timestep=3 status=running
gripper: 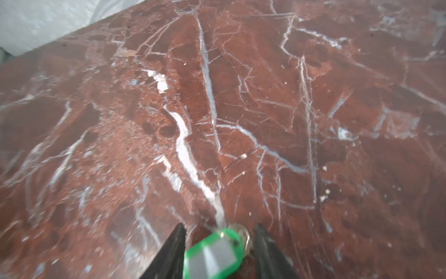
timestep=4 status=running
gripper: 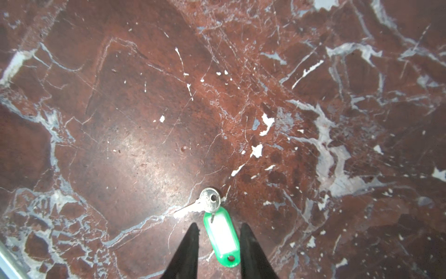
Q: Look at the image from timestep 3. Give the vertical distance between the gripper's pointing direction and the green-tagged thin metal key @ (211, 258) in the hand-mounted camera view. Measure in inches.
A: Relative to where the jaws point in the wrist view, the green-tagged thin metal key @ (211, 258) is 0.6 inches down.
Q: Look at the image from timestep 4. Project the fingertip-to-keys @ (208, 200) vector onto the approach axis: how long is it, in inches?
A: The approach depth from the fingertips to the keys @ (208, 200) is about 1.3 inches.
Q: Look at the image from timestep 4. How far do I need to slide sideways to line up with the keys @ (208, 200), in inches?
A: The sideways correction needed to align the end effector with the keys @ (208, 200) is 0.2 inches to the left.
